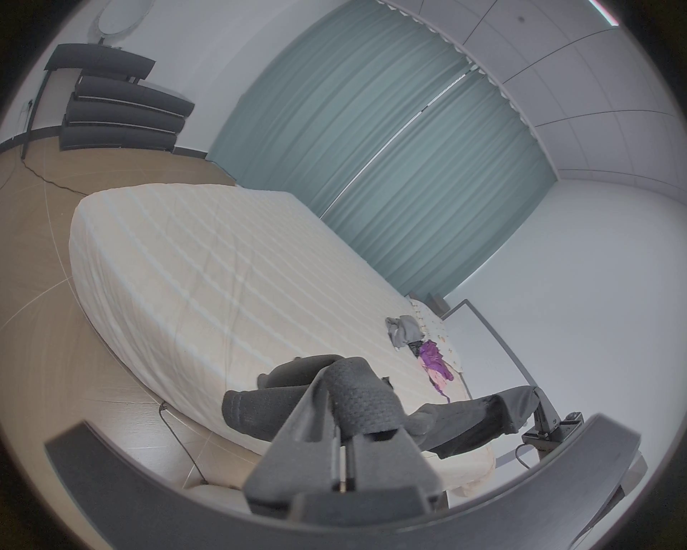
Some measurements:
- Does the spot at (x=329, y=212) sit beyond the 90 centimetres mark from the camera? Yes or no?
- yes
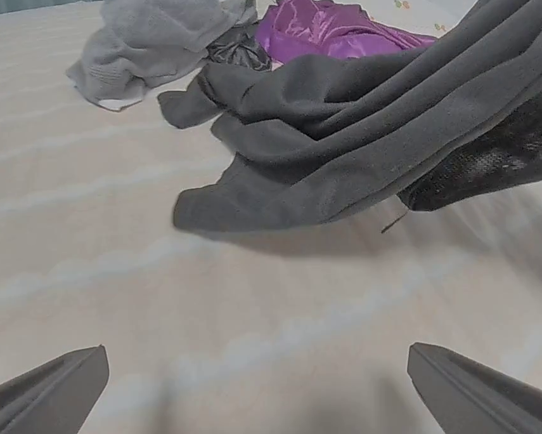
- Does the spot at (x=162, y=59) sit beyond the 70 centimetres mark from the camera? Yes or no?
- no
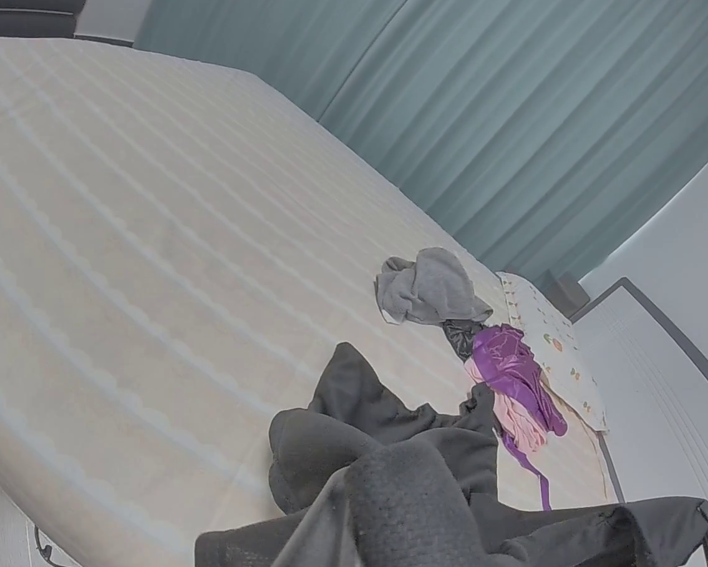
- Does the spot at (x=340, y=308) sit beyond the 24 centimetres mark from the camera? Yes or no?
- yes
